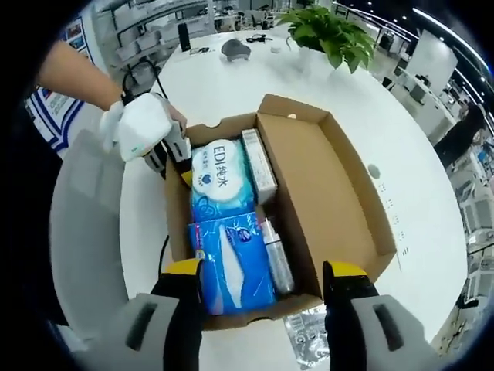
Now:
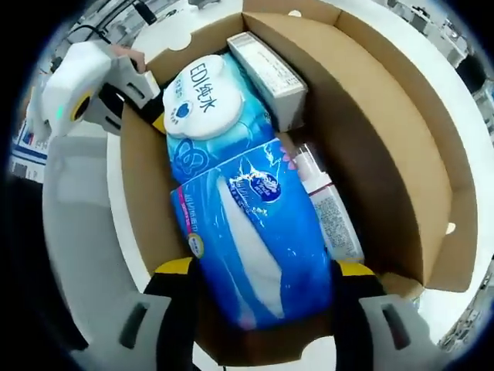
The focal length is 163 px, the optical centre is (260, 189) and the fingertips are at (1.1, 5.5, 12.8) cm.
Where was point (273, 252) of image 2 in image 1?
[242, 268]
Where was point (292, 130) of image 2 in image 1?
[265, 204]
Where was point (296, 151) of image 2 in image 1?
[264, 218]
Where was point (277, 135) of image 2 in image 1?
[255, 208]
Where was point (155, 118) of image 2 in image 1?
[184, 171]
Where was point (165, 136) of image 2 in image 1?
[190, 188]
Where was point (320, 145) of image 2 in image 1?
[278, 217]
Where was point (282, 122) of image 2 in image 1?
[259, 200]
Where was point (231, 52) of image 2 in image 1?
[241, 140]
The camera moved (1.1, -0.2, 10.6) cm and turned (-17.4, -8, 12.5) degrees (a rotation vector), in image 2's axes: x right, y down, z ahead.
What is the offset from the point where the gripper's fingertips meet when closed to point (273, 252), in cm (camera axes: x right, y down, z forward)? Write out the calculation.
Same point in image 1: (242, 268)
Lens distortion: too large to triangulate
Depth ≈ 9.6 cm
Right of the camera ≈ 0.8 cm
Down from the camera ≈ 3.9 cm
From the fingertips = (right, down, depth) - fingertips = (0.8, 3.9, 9.6) - (1.1, 5.5, 12.8) = (-0.3, -1.6, -3.2) cm
Would closing now pinch that exact spot? maybe
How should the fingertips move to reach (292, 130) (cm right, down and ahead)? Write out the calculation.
Same point in image 1: (265, 204)
Lens distortion: too large to triangulate
Depth ≈ 15.7 cm
Right of the camera ≈ 3.3 cm
Down from the camera ≈ -6.0 cm
From the fingertips = (right, down, depth) - fingertips = (3.3, -6.0, 15.7) - (1.1, 5.5, 12.8) = (2.2, -11.5, 2.9) cm
Would closing now pinch that exact spot? no
